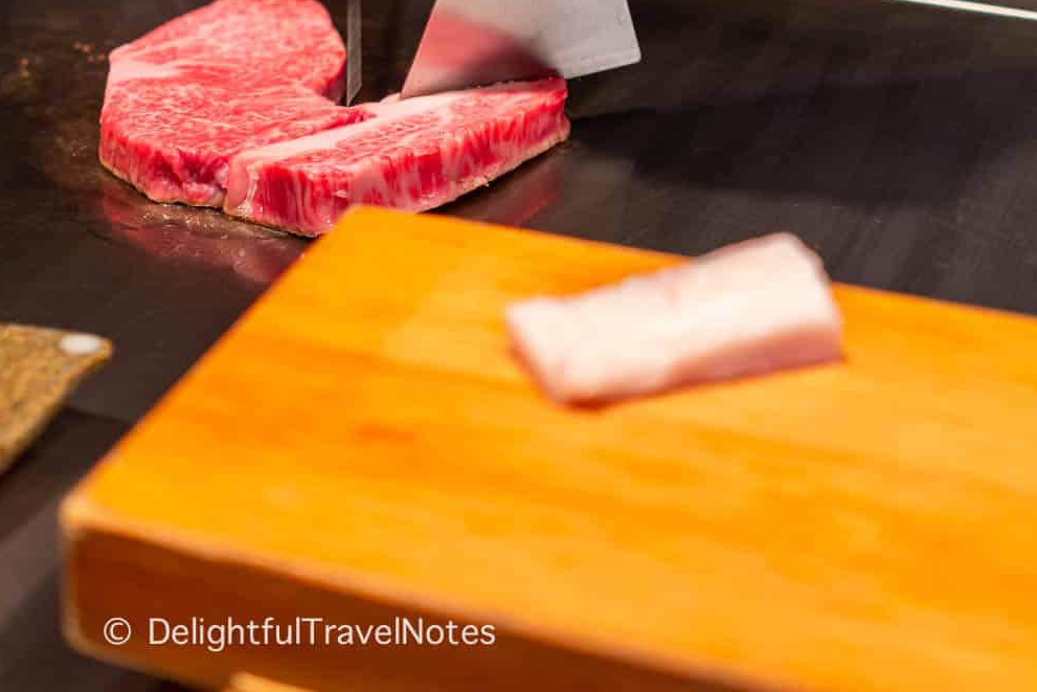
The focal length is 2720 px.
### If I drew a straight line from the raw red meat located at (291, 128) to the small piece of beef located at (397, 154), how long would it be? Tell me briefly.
Straight line: 2.2 in.

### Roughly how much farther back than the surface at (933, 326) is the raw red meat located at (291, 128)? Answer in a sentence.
The raw red meat located at (291, 128) sits 8.8 in further back.

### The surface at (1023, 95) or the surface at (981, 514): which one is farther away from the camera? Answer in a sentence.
The surface at (1023, 95) is further.

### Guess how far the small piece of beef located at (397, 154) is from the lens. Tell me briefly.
Estimated at 38.5 in.

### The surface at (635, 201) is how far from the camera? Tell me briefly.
Close to 39.1 in.

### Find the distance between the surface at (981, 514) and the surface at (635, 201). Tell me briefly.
Somewhere around 11.0 in.

